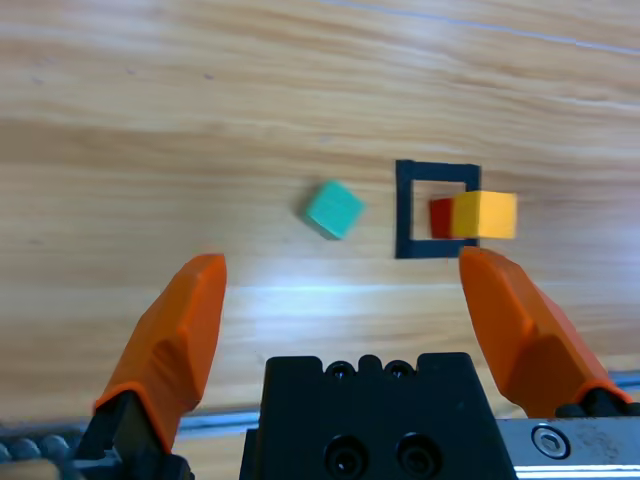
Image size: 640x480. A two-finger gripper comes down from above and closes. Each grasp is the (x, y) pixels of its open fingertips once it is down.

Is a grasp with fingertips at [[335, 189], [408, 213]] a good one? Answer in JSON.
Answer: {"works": false, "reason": "finger_hits_object"}

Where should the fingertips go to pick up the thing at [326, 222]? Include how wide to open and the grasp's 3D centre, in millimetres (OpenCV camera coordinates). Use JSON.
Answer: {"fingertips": [[301, 192], [352, 231]], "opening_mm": 63, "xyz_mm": [8, -30, 377]}

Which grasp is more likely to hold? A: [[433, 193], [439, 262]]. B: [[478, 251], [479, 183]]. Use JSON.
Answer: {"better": "B", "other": "misses"}

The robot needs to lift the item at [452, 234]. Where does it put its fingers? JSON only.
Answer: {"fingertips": [[458, 254], [495, 184]]}

